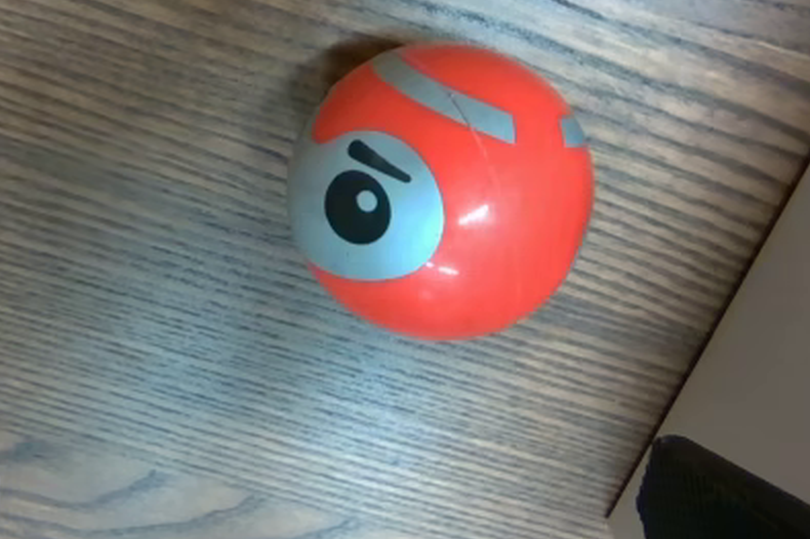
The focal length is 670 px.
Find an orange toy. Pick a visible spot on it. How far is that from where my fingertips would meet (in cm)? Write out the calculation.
Where the fingertips would meet: pixel (315, 459), depth: about 9.5 cm
Orange toy: pixel (439, 173), depth: about 10.7 cm
Forward = object depth - fingertip depth = 10.7 - 9.5 = 1.2 cm
Right of the fingertips: about 2.0 cm
Down from the fingertips: about -4.2 cm
Total distance = sqrt(forward^2 + right^2 + down^2) = sqrt(1.2^2 + 2.0^2 + (-4.2)^2) = 4.8 cm
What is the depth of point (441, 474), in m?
0.198
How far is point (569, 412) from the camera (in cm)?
18.9
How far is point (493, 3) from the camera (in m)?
0.149
